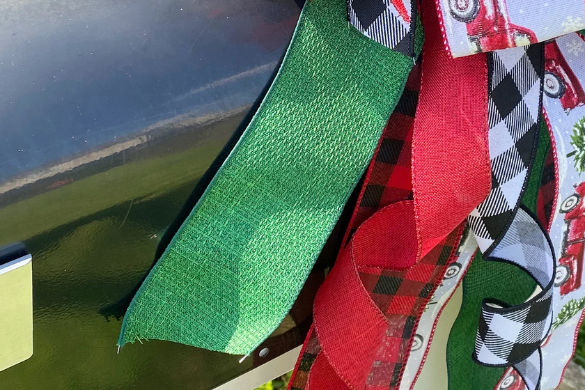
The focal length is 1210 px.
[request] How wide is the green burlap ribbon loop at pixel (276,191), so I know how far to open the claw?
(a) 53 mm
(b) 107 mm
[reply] a
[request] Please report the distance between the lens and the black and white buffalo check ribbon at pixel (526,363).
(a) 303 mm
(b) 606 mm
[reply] b
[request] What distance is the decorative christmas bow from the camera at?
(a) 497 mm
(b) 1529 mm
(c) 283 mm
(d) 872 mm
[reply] a
